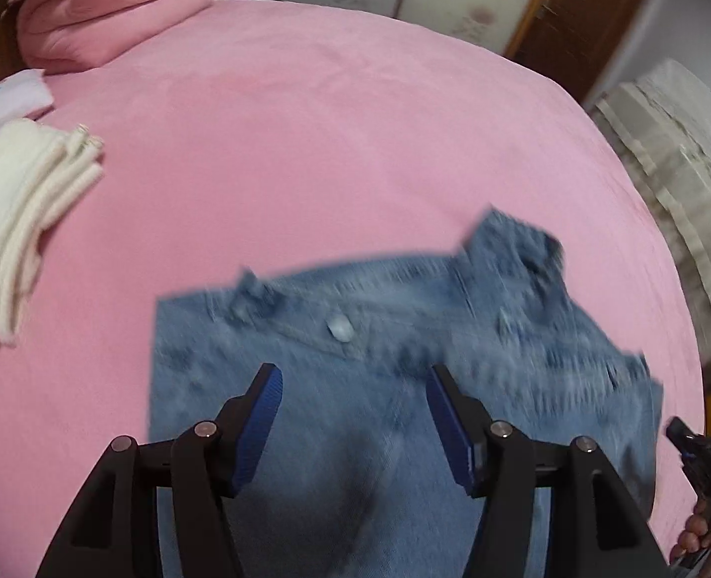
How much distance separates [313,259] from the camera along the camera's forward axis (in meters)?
0.283

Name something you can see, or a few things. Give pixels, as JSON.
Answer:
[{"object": "pink bed sheet", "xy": [312, 145]}, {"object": "folded white garment", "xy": [18, 210]}, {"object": "pink folded quilt", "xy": [103, 21]}]

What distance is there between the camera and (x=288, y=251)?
0.926 feet

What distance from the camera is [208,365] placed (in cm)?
20.9

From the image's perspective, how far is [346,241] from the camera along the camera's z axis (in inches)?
11.87

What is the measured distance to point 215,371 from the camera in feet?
0.679

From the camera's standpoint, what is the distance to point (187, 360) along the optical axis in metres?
0.210

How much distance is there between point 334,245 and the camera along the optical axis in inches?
11.66
